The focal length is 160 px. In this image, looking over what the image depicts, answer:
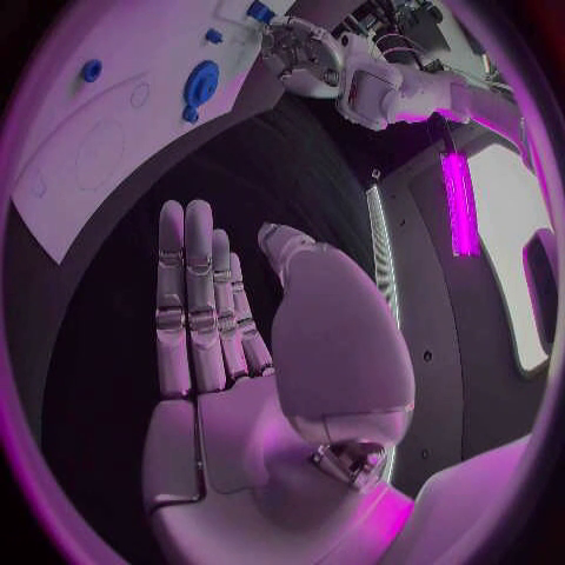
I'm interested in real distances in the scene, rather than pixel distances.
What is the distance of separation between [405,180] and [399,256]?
1.26 metres

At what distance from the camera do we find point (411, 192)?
185.9 cm

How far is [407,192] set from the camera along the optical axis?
1916 mm

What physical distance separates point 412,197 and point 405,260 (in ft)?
3.12

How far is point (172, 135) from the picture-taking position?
0.16m

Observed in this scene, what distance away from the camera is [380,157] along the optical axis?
2184mm

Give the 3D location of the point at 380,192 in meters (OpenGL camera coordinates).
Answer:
(1.895, 1.344, -2.390)

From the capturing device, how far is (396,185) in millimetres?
2144

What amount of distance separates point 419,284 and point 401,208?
3.608 ft

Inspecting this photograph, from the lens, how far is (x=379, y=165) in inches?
89.81

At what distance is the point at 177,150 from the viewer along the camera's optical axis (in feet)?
0.69

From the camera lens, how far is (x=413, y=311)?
143.3 centimetres

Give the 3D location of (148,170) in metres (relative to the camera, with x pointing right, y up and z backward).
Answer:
(-0.195, 0.136, -0.166)

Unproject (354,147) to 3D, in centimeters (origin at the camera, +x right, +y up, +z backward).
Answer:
(132.8, 188.6, -218.0)

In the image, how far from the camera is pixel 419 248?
1567 millimetres
